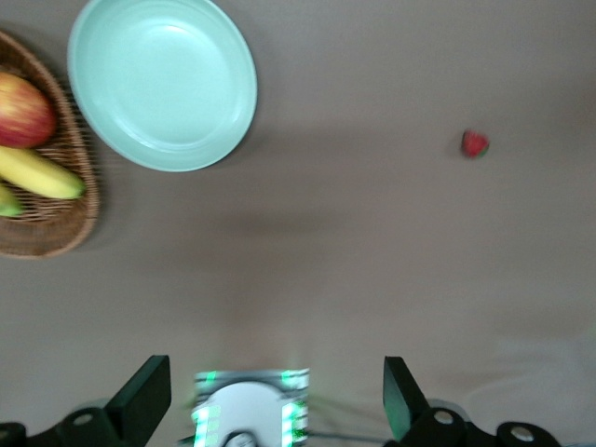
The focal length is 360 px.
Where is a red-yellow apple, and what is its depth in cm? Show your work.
Position in the image: (28, 115)
Endpoints: (28, 82), (28, 147)
Span in the image = 147 - 82 = 65 px
True span: about 6.7 cm
Distance = focal length * true span / span in the image = 360 * 6.7 / 65 = 37.1 cm
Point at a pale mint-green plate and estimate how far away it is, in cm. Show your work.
Position in the image: (162, 74)
Endpoints: (72, 85), (256, 85)
Span in the image = 256 - 72 = 184 px
True span: about 19.8 cm
Distance = focal length * true span / span in the image = 360 * 19.8 / 184 = 38.7 cm
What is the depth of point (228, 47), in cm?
39.6
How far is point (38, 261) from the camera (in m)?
0.508
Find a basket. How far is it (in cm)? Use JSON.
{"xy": [52, 225], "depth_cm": 47.3}
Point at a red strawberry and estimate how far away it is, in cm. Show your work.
Position in the image: (475, 143)
Endpoints: (462, 144), (489, 144)
Span in the image = 489 - 462 = 27 px
True span: about 3.4 cm
Distance = focal length * true span / span in the image = 360 * 3.4 / 27 = 45.3 cm
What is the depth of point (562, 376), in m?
0.680
